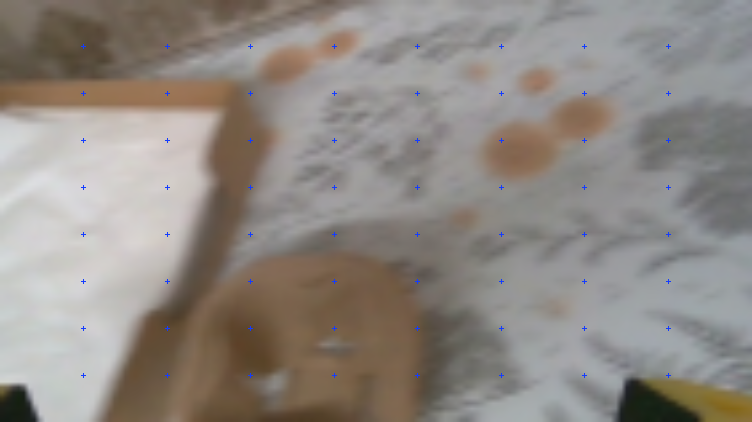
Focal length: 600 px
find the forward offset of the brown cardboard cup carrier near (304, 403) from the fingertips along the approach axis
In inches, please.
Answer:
I'd say 5.7 in.
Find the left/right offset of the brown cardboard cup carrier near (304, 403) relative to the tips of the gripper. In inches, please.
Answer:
Roughly 0.3 in to the left.
